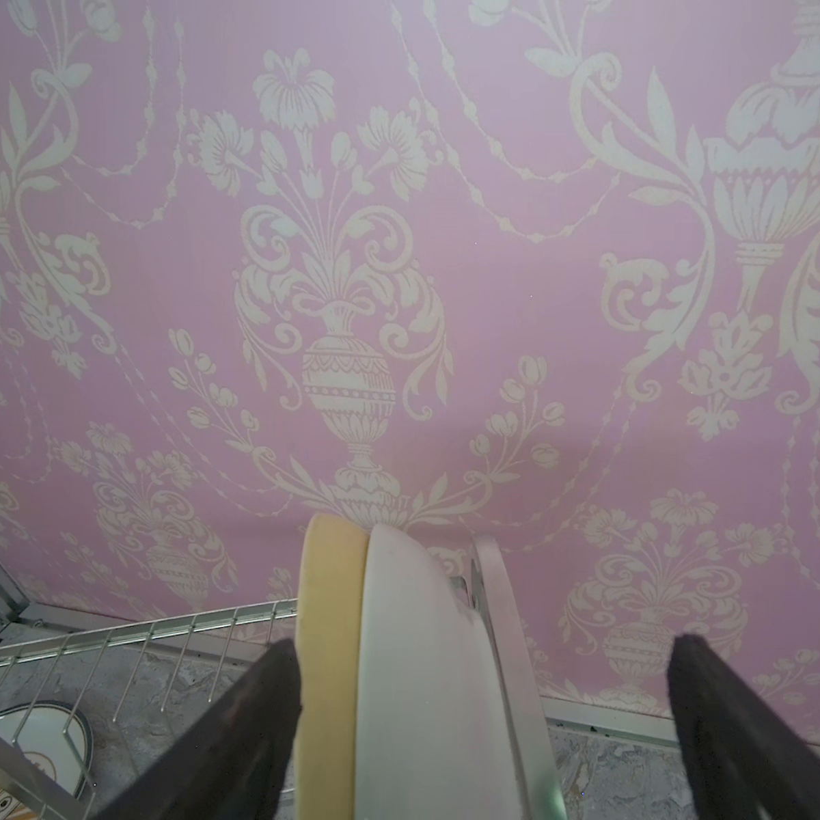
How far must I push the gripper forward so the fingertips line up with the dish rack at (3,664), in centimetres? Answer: Still 11.0 centimetres.
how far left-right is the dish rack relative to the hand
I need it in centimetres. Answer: Looks like 27.8 centimetres to the left.
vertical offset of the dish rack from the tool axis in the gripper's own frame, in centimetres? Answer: Move 15.8 centimetres down.
